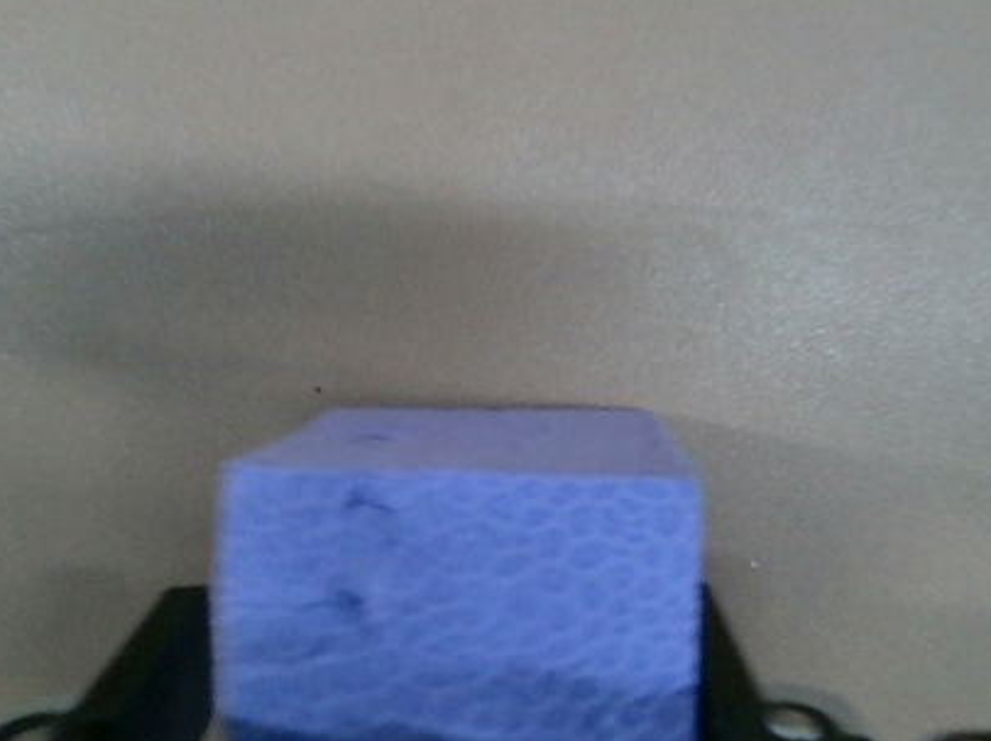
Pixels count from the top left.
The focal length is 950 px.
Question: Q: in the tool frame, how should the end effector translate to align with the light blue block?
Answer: Right: 0.5 centimetres and up: 2.7 centimetres.

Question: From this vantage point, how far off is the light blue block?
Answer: 11.1 centimetres.

